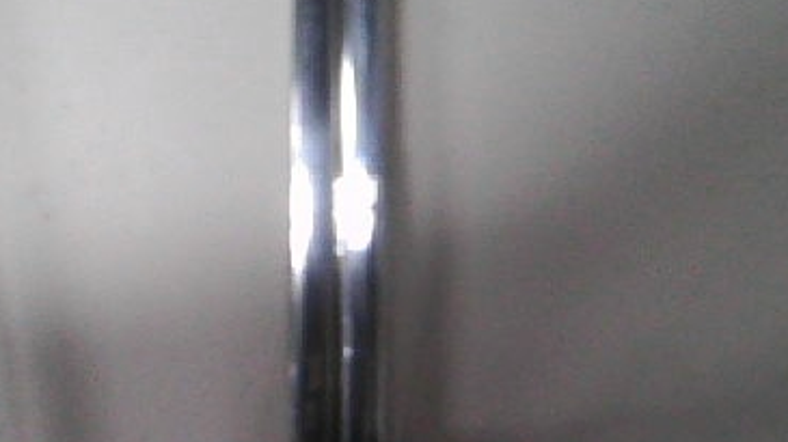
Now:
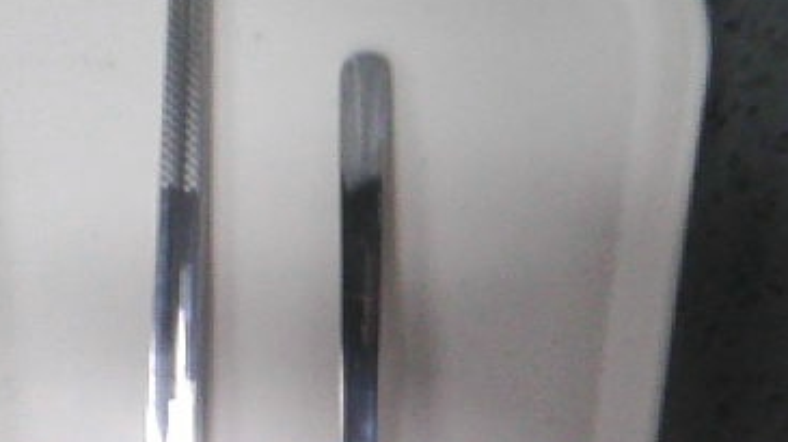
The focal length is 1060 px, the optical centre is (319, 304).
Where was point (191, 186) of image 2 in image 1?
out of view
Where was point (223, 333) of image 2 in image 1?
[424, 76]
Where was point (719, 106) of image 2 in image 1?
out of view
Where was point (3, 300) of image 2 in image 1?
[8, 32]
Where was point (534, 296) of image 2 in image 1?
out of view
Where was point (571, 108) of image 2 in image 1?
out of view
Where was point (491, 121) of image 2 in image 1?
out of view
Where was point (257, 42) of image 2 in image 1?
out of view
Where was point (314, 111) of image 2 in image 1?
out of view
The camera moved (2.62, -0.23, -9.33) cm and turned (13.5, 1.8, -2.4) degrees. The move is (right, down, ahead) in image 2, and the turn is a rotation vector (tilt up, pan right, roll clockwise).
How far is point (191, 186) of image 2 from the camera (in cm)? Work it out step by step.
In image 1: out of view, so can't triangulate
Depth ≈ 20.0 cm
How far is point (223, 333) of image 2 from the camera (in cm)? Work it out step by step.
In image 1: (424, 76)
Lens distortion: small
With the camera's turn undone = (424, 76) rotated by (-13.5, -1.8, 2.4) degrees = (392, 333)
Parallax in x = 392 - 223 = 169 px
Pixels from centre = 392 - 319 = 73 px
Depth = (focal length · move right - pixels from centre · move ahead) / parallax = (1060 · 2.62 - 73 · (-9.33)) / 169 = (2777.2 - (-681.09)) / 169 = 3458.29 / 169 = 20.5 cm
